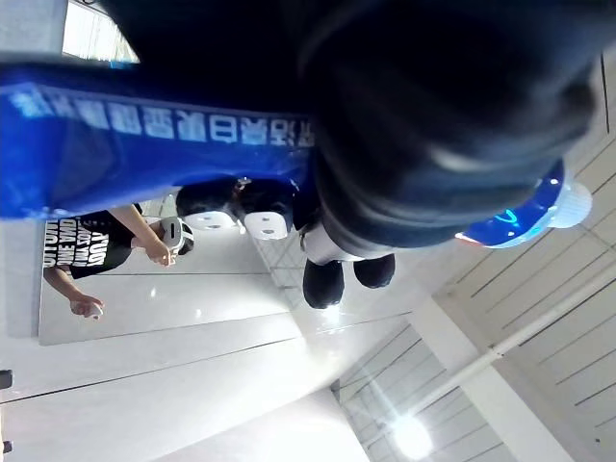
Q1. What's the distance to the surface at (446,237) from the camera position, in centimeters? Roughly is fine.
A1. 7

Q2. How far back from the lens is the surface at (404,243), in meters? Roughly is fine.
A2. 0.08

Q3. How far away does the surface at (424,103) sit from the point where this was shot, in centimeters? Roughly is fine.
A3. 5

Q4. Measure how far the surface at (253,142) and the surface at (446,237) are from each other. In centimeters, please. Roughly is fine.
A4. 5

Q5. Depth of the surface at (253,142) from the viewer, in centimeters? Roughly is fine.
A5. 7

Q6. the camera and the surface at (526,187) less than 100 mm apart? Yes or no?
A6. yes

